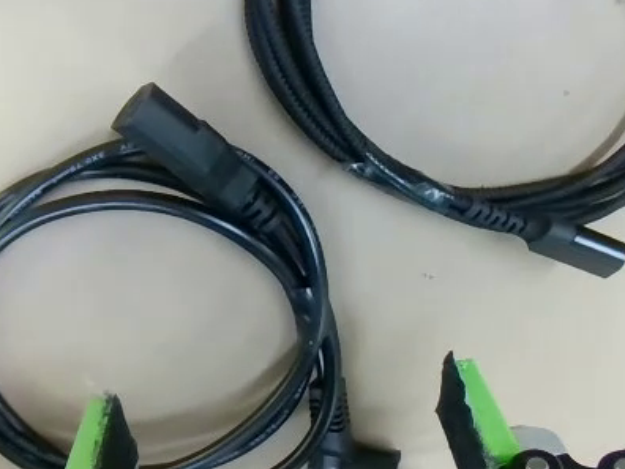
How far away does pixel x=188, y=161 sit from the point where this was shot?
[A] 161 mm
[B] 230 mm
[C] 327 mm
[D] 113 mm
A
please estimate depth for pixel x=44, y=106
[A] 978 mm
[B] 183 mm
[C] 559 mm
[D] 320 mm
B
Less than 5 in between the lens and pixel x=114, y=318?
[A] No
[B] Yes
A
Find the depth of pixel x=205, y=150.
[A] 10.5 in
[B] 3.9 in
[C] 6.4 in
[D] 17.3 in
C
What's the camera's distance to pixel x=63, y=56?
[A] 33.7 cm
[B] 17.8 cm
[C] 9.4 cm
B
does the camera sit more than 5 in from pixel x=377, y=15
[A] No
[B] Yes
B
